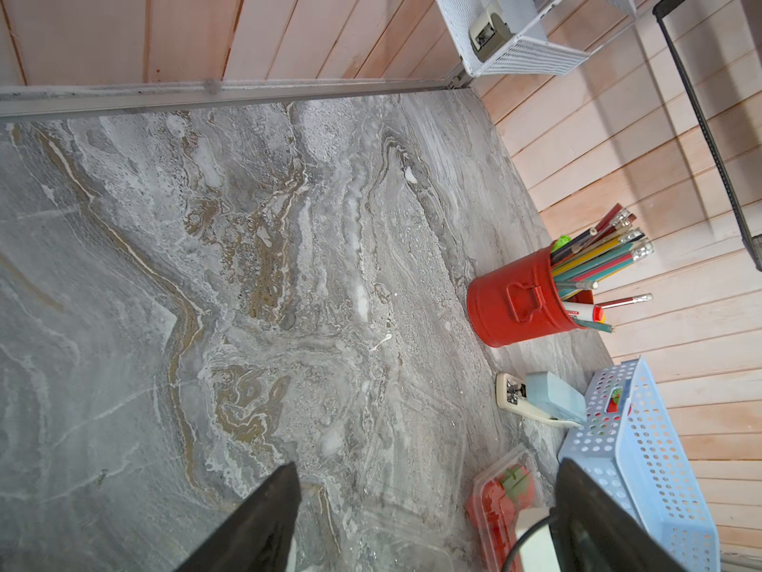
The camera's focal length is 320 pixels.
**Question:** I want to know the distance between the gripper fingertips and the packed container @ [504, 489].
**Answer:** 25.4 centimeters, roughly.

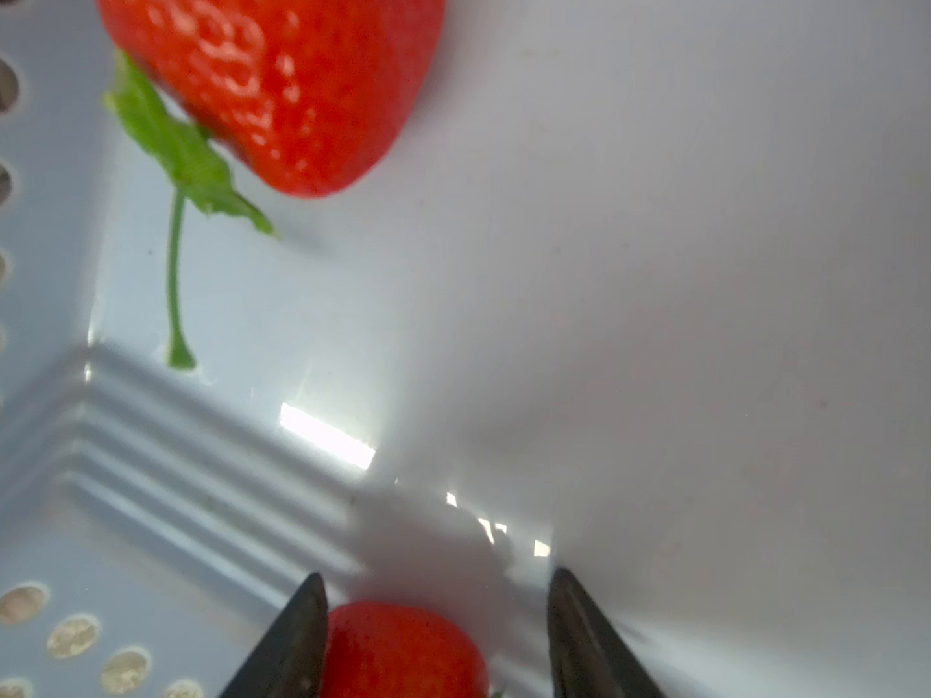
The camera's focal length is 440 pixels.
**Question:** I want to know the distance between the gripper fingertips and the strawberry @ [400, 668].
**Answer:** 1.5 centimeters, roughly.

